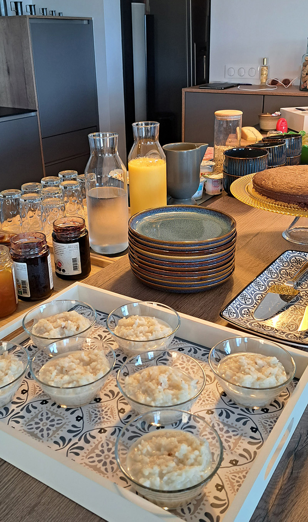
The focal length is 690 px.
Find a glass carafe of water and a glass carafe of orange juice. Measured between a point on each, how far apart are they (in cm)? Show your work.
Glass carafe of water: pixel (106, 195), depth ≈ 135.0 cm
Glass carafe of orange juice: pixel (147, 168), depth ≈ 143.4 cm
Offset across the image ≈ 10.0 cm
Depth offset = 143.4 - 135.0 = 8.4 cm
Straight-line distance = sqrt(offset across the image^2 + depth offset^2) = sqrt(10.0^2 + 8.4^2) = 13.1 cm
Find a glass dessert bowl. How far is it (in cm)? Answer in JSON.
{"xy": [168, 456], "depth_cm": 87.3}
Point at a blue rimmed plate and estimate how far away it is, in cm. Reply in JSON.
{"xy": [182, 225], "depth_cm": 131.8}
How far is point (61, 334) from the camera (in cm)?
105.2
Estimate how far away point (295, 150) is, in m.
1.805
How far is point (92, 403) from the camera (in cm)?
98.3
